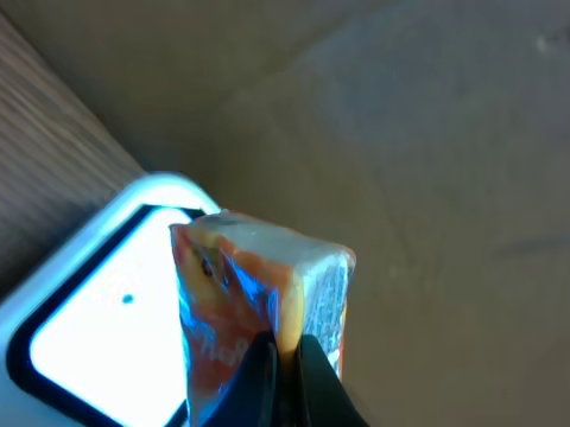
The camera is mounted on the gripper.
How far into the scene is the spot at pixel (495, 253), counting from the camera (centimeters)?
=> About 20.4 centimeters
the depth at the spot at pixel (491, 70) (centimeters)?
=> About 15.1 centimeters
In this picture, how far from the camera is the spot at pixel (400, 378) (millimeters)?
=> About 310 millimeters
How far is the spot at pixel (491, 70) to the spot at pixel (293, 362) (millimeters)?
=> About 139 millimeters
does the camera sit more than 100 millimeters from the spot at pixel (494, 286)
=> Yes
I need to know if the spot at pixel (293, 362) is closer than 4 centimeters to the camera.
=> No
